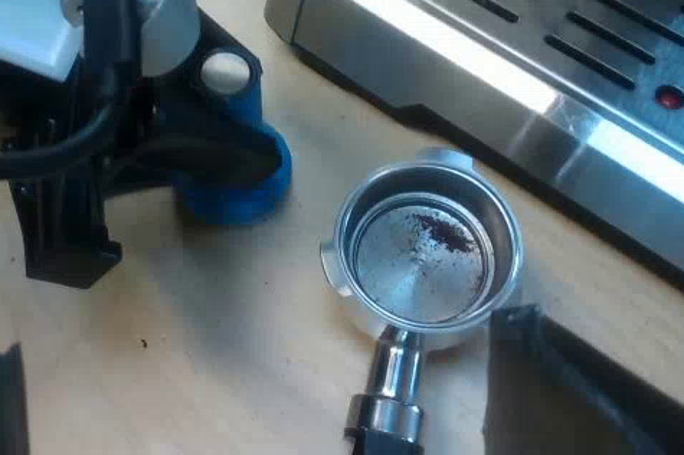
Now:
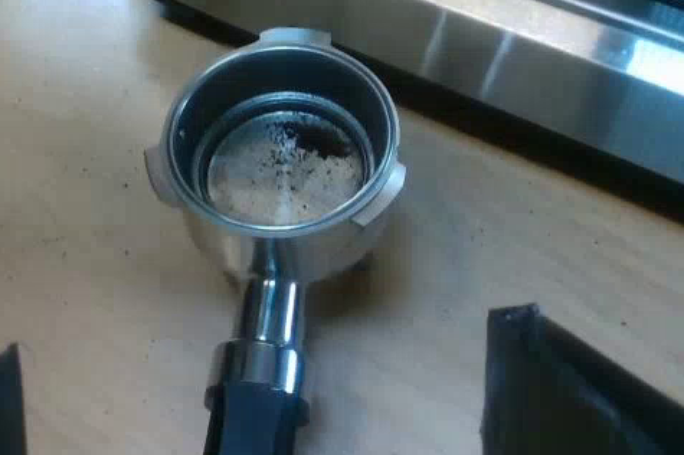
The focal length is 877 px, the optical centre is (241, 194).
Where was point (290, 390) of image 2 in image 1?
[412, 440]
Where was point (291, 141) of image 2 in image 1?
[425, 233]
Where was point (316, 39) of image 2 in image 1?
[461, 162]
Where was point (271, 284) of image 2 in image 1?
[399, 352]
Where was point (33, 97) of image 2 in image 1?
hidden
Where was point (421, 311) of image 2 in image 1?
hidden
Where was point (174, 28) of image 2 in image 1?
[309, 71]
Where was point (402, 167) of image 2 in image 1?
[519, 281]
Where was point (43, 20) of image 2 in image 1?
hidden
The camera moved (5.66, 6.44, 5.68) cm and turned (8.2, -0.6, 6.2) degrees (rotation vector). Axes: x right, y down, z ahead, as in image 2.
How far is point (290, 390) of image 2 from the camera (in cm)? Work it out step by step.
In image 1: (412, 440)
Lens distortion: small
Corrected for the turn = (412, 440) rotated by (-8.2, 0.6, -6.2) degrees = (465, 561)
Parallax in x = 465 − 290 = 175 px
Pixels from centre = 465 − 241 = 224 px
Depth = (focal length × move right − pixels from centre × move ahead) / parallax = (877 × 5.66 − 224 × 5.68) / 175 = (4963.82 − 1272.32) / 175 = 3691.5 / 175 = 21.1 cm
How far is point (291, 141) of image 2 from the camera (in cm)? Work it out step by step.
In image 1: (425, 233)
Lens distortion: small
Corrected for the turn = (425, 233) rotated by (-8.2, 0.6, -6.2) degrees = (448, 339)
Parallax in y = 339 − 141 = 198 px
Pixels from centre = 339 − 194 = 145 px
Depth = (focal length × move down − pixels from centre × move ahead) / parallax = (877 × 6.44 − 145 × 5.68) / 198 = (5647.88 − 823.6) / 198 = 4824.28 / 198 = 24.4 cm
